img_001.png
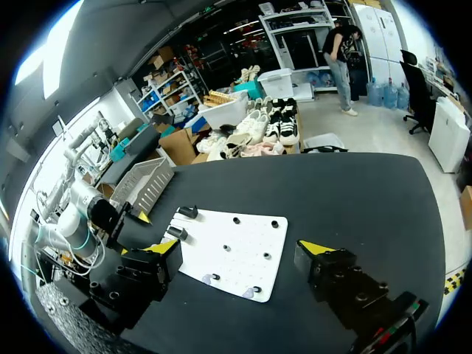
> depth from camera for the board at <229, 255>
27.0cm.
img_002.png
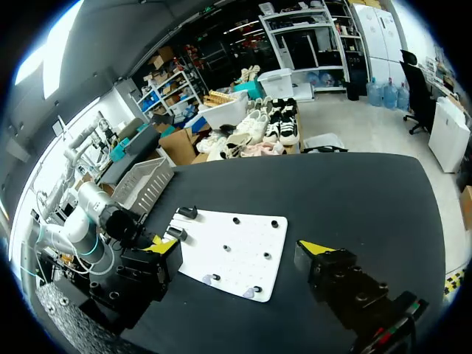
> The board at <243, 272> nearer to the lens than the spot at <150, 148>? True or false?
True.
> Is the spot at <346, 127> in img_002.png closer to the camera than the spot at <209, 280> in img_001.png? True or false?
False.
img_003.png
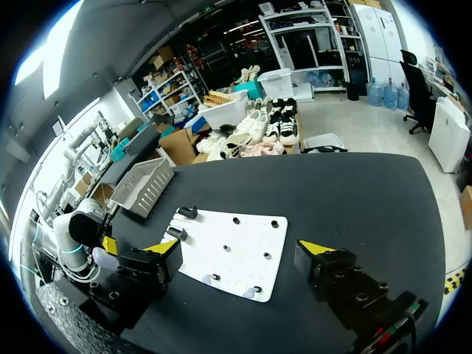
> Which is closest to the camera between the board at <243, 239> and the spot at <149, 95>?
The board at <243, 239>.
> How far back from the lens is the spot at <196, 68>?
270.2cm.
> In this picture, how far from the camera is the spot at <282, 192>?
33.0cm.
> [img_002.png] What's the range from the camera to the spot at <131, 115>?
370.2cm.
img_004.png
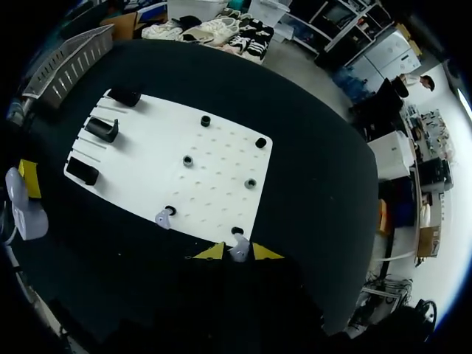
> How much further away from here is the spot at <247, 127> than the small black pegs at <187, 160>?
3.7cm.
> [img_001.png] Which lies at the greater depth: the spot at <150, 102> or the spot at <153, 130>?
The spot at <150, 102>.
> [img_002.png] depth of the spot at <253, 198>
35.0cm.
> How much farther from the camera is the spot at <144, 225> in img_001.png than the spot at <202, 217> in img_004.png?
27.6cm.
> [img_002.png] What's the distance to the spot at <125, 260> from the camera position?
5.5cm.
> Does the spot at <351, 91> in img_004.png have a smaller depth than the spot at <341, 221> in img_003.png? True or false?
False.
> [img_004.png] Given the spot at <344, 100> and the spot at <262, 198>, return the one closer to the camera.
The spot at <262, 198>.
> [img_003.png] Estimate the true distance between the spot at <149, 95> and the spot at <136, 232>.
474.8cm.
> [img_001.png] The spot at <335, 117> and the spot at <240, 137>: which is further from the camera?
The spot at <335, 117>.
